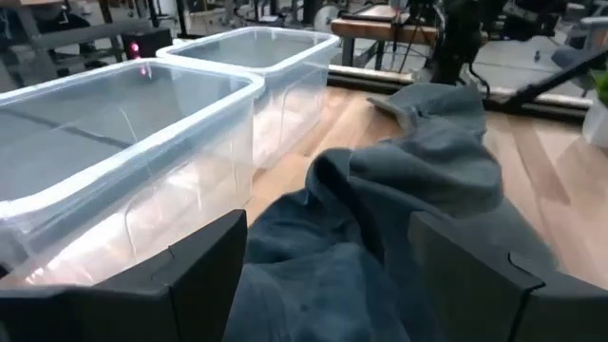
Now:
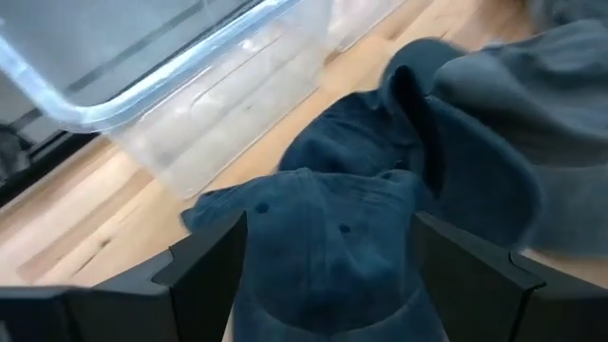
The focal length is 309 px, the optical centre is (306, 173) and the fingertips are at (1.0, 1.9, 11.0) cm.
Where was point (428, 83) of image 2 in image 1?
[346, 172]
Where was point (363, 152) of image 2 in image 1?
[304, 241]
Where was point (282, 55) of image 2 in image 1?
[211, 180]
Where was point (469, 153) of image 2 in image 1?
[396, 216]
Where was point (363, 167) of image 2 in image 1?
[307, 252]
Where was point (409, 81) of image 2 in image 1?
[329, 166]
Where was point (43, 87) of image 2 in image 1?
out of view
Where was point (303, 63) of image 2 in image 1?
[232, 182]
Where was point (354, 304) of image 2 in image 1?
out of view
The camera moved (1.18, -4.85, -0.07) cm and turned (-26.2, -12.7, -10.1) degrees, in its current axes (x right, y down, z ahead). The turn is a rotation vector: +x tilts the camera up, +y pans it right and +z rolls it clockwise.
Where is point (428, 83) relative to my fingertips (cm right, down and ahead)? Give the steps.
Same point in image 1: (346, 172)
Lens distortion: small
With the camera's turn undone = (346, 172) rotated by (26.2, 12.7, 10.1) degrees = (442, 31)
Disparity in y = 31 − 83 = -52 px
Pixels from centre = 31 − 173 = -142 px
Depth = (focal length × move down − pixels from centre × move ahead) ÷ disparity = (309 × (-4.85) − (-142) × (-0.07)) ÷ (-52) = (-1498.65 − 9.94) ÷ (-52) = -1508.59 ÷ (-52) = 29.0 cm
Right of the camera ≈ 11.6 cm
Down from the camera ≈ -8.6 cm
Offset = (right, down, depth) − fingertips = (11.6, -8.6, 29.0) − (1.0, 1.9, 11.0) = (10.6, -10.5, 18.0) cm
Is that point where the fingertips would close? no
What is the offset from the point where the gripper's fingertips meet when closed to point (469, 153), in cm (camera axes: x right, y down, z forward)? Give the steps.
Same point in image 1: (396, 216)
Lens distortion: small
With the camera's turn undone = (396, 216) rotated by (26.2, 12.7, 10.1) degrees = (485, 93)
Disparity in y = 93 − 153 = -60 px
Pixels from centre = 93 − 173 = -80 px
Depth = (focal length × move down − pixels from centre × move ahead) ÷ disparity = (309 × (-4.85) − (-80) × (-0.07)) ÷ (-60) = (-1498.65 − 5.6) ÷ (-60) = -1504.25 ÷ (-60) = 25.1 cm
Right of the camera ≈ 13.4 cm
Down from the camera ≈ -1.7 cm
Offset = (right, down, depth) − fingertips = (13.4, -1.7, 25.1) − (1.0, 1.9, 11.0) = (12.4, -3.6, 14.1) cm
Is that point where the fingertips would close? no
